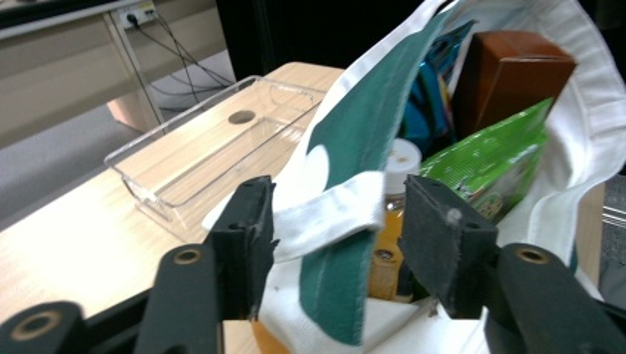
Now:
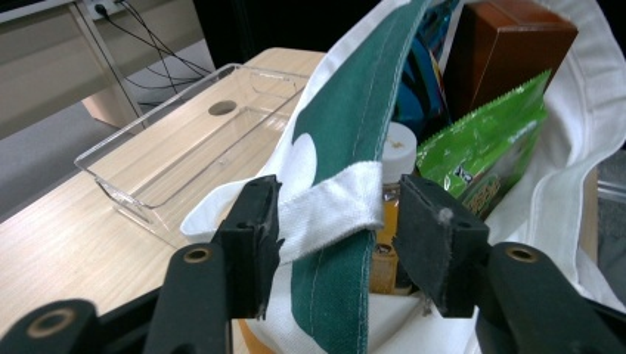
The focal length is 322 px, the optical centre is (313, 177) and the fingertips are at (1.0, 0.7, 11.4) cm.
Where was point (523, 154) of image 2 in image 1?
[524, 175]
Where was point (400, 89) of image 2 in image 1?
[408, 109]
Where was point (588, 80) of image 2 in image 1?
[591, 109]
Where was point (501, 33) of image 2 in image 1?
[504, 62]
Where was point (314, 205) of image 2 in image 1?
[324, 207]
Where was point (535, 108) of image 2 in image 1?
[536, 132]
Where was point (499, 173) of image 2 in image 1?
[501, 192]
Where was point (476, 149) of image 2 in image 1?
[477, 168]
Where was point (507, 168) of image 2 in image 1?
[508, 188]
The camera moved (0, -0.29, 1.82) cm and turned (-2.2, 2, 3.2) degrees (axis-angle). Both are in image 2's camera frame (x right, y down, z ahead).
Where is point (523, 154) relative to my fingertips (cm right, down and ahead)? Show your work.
In image 1: (524, 175)
Lens distortion: small
Without the rotation = (524, 175) rotated by (2.2, -2, -3.2) degrees = (508, 152)
Shift in x = 508 - 523 = -15 px
Pixels from centre = 508 - 313 = 195 px
Depth = (focal length * move right - pixels from centre * move ahead) / shift = (322 * 0 - 195 * 1.82) / (-15) = (0 - 354.9) / (-15) = -354.9 / (-15) = 23.7 cm
Right of the camera = (x - centre x) * depth / focal length = (523 - 313) * 23.7 / 322 = 15.5 cm
Down from the camera = (y - centre y) * depth / focal length = (154 - 177) * 23.7 / 322 = -1.7 cm
Offset = (right, down, depth) - fingertips = (15.5, -1.7, 23.7) - (1.0, 0.7, 11.4) = (14.5, -2.4, 12.3) cm
Would closing now pinch that exact spot? no
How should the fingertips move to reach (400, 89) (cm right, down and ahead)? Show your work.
In image 1: (408, 109)
Lens distortion: small
Without the rotation = (408, 109) rotated by (2.2, -2, -3.2) degrees = (392, 92)
Shift in x = 392 - 400 = -8 px, too small to triangulate
Depth: about 19.7 cm
Right of the camera = (x - centre x) * depth / focal length = (400 - 313) * 19.7 / 322 = 5.3 cm
Down from the camera = (y - centre y) * depth / focal length = (89 - 177) * 19.7 / 322 = -5.4 cm
Offset = (right, down, depth) - fingertips = (5.3, -5.4, 19.7) - (1.0, 0.7, 11.4) = (4.3, -6.1, 8.3) cm
Would closing now pinch that exact spot? no
